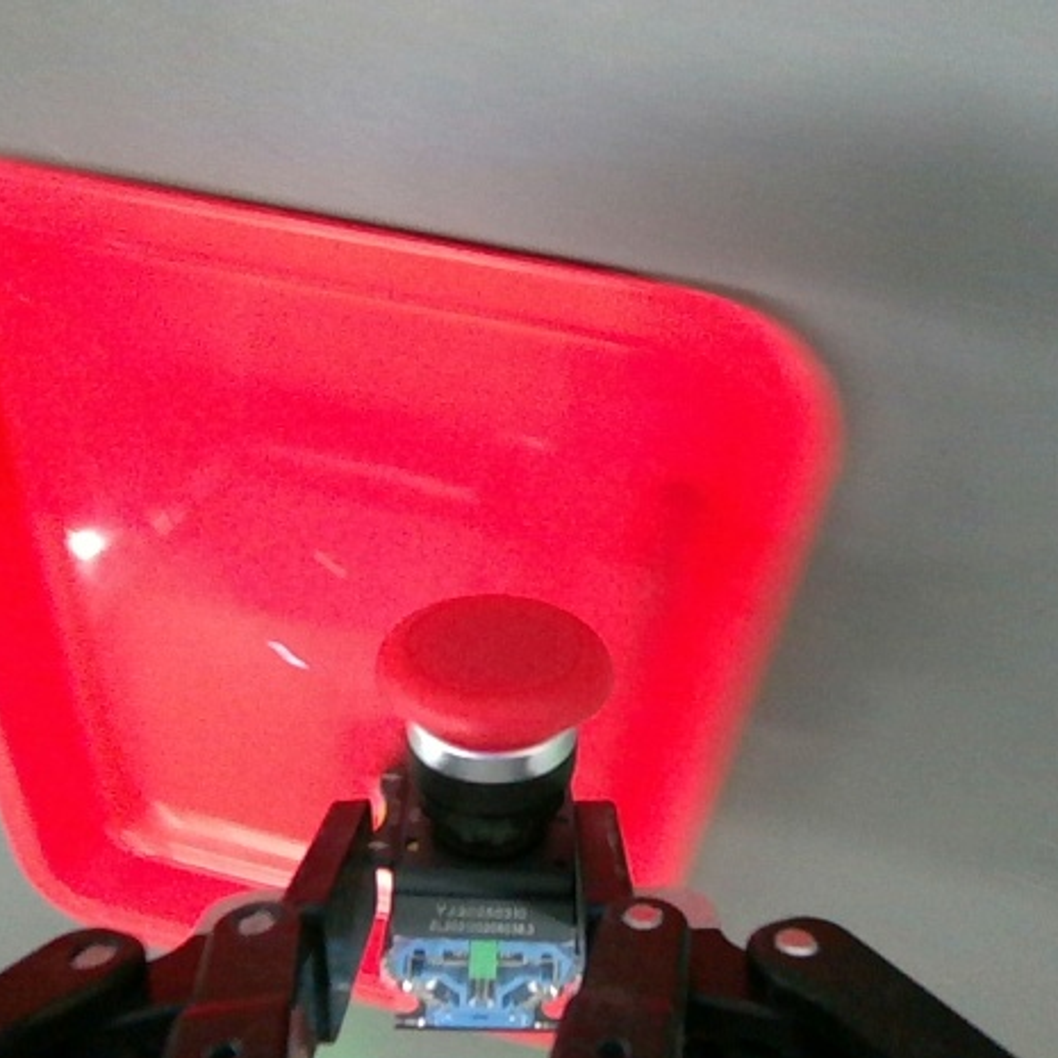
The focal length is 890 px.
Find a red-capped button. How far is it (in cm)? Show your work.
Pixel: (494, 672)
Edges: (378, 672), (610, 672)
Size in pixels = 610 - 378 = 232 px
True size ≈ 3.8 cm
Distance = focal length * true size / size in pixels = 890 * 3.8 / 232 = 14.6 cm
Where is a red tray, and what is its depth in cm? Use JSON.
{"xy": [192, 437], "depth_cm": 26.9}
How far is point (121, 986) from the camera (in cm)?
10.6
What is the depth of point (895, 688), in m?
0.275
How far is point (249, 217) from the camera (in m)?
0.208
